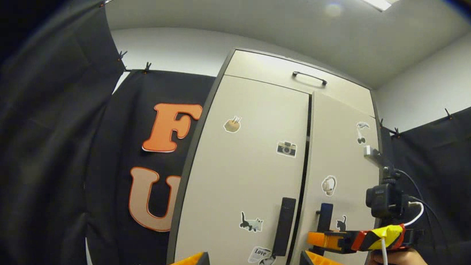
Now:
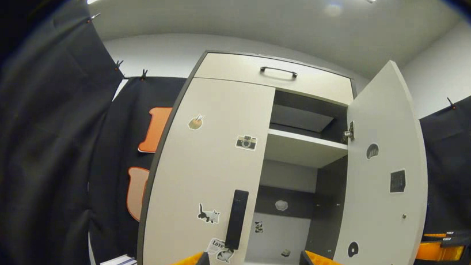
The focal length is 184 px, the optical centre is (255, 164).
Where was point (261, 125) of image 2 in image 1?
[299, 131]
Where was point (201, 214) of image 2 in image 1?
[243, 223]
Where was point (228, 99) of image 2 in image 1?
[265, 102]
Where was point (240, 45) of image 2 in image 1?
[242, 43]
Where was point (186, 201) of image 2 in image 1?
[224, 208]
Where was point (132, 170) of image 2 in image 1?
[134, 171]
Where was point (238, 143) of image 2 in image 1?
[278, 149]
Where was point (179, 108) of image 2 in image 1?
[212, 108]
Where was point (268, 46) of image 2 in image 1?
[270, 47]
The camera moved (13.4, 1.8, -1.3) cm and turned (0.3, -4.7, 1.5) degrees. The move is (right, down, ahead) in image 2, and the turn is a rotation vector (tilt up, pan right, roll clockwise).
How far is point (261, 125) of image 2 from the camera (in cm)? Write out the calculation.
In image 1: (299, 131)
Lens distortion: too large to triangulate
Estimated depth ≈ 46.6 cm
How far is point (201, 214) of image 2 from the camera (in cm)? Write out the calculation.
In image 1: (243, 223)
Lens distortion: too large to triangulate
Estimated depth ≈ 39.7 cm
